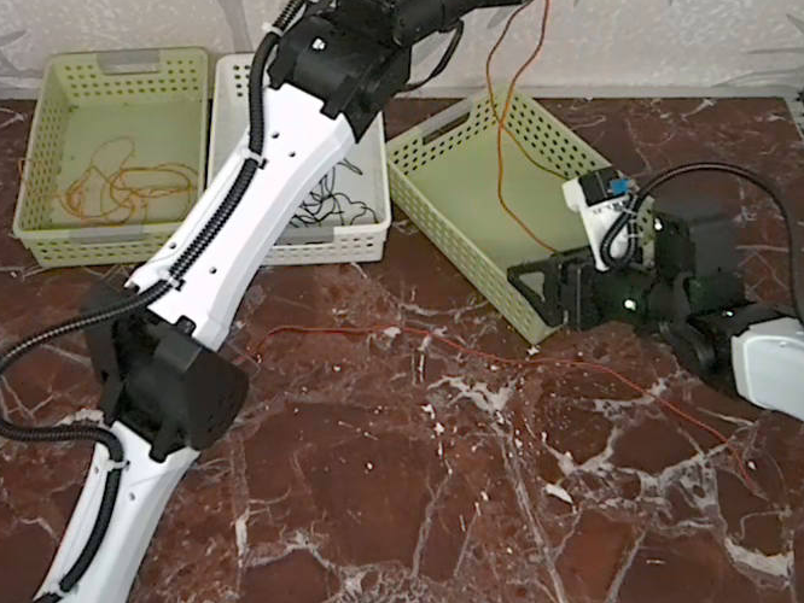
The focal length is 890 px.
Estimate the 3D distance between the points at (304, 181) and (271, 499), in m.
0.420
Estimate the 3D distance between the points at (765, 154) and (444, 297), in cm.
49.4
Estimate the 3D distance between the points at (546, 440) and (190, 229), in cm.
51.3
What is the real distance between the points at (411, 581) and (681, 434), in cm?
32.4
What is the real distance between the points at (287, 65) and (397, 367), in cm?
46.6
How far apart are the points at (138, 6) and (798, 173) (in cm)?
89.3
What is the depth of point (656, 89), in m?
1.285
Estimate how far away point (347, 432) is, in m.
0.930
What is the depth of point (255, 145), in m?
0.598
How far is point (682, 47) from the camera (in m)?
1.232
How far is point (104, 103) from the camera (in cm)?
122.3
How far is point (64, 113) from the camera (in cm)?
120.1
